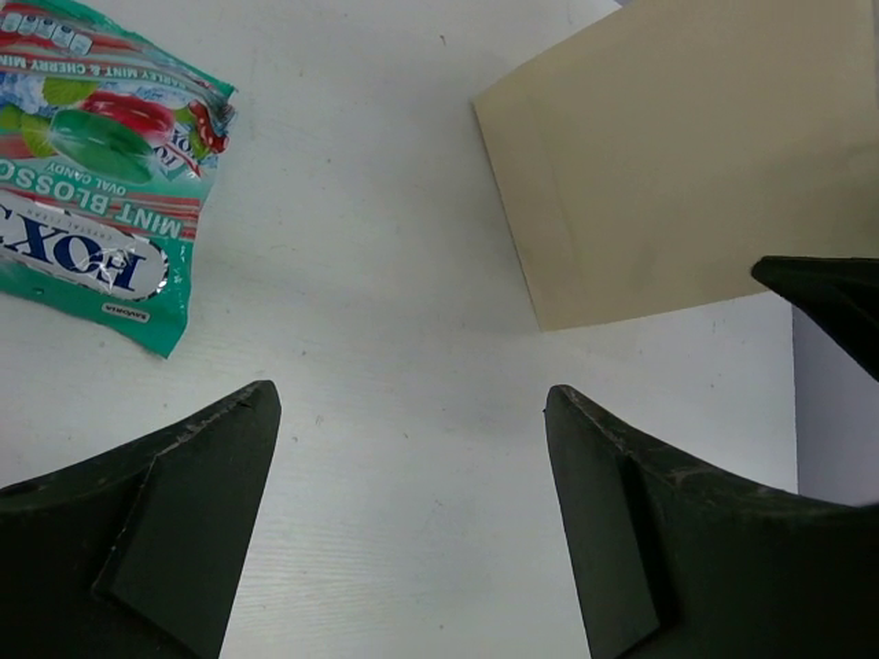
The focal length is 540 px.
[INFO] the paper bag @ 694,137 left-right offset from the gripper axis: right by 16.0 cm
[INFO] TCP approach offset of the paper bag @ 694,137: 20.9 cm
